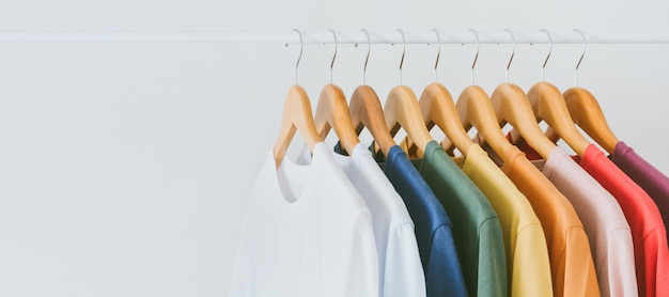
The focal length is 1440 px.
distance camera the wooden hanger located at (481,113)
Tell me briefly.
The distance from the camera to the wooden hanger located at (481,113) is 7.5 feet.
